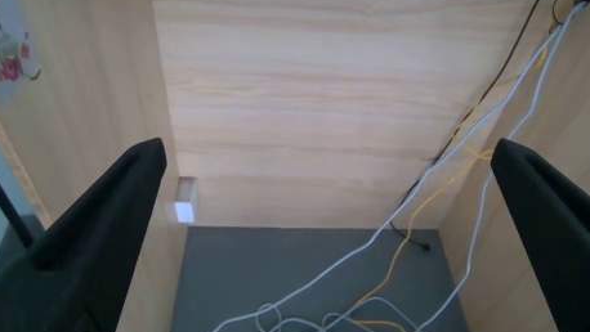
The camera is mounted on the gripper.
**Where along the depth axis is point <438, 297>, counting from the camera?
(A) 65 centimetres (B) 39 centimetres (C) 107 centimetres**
C

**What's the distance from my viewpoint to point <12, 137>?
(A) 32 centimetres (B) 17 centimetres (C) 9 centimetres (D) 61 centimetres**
A

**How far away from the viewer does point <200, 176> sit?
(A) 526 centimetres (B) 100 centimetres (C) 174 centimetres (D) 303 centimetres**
B

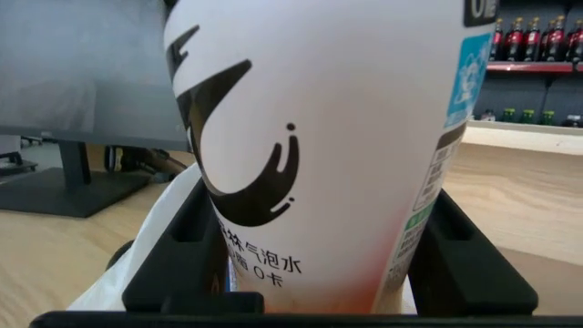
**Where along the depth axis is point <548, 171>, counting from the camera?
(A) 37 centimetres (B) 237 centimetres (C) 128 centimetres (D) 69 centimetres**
A

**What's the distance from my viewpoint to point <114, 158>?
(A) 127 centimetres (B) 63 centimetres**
B

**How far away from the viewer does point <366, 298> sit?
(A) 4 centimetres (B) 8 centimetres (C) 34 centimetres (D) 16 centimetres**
B

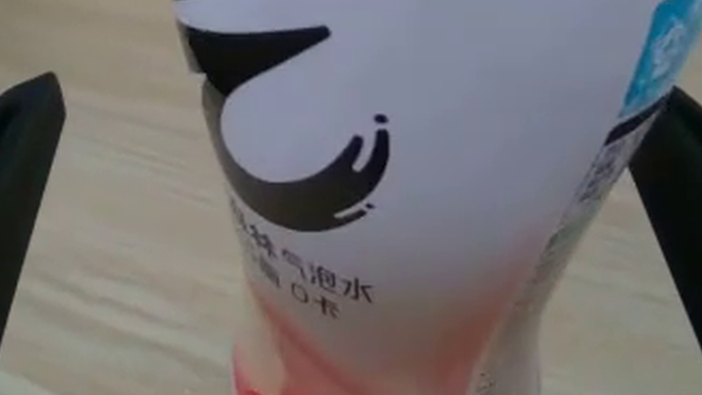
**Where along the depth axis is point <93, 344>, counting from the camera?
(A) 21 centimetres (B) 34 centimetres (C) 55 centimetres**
A

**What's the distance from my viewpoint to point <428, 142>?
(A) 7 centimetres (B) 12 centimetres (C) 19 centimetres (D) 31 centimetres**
A

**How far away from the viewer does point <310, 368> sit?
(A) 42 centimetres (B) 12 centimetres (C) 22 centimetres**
B

